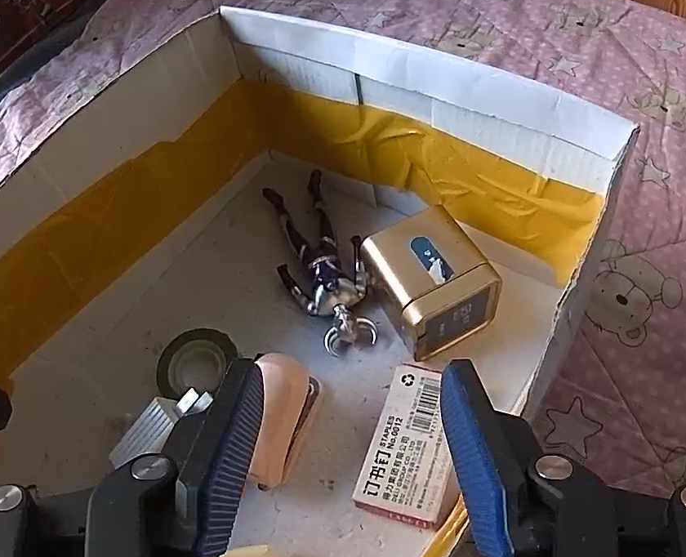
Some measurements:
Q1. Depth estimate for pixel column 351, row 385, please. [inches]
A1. 9.7 in

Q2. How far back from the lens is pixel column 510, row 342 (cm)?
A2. 24.3 cm

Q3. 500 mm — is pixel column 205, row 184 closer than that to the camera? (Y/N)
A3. Y

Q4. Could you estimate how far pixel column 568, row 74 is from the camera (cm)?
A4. 35.2 cm

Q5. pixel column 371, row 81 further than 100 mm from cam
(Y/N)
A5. Y

